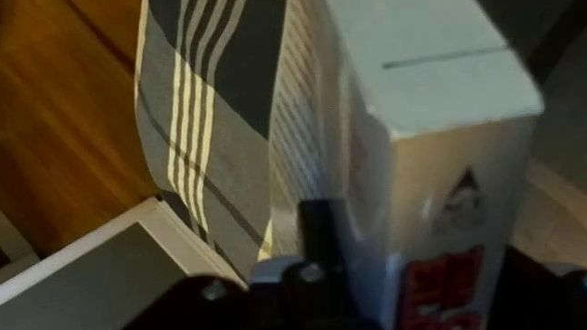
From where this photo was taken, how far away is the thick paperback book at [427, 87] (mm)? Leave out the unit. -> 110
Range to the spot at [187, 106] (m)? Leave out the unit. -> 0.401
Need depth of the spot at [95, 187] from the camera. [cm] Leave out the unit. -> 216.6
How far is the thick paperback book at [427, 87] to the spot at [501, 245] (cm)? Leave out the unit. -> 3.6
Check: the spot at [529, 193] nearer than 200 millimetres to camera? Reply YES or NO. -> NO
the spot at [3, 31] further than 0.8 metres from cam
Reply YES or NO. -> YES
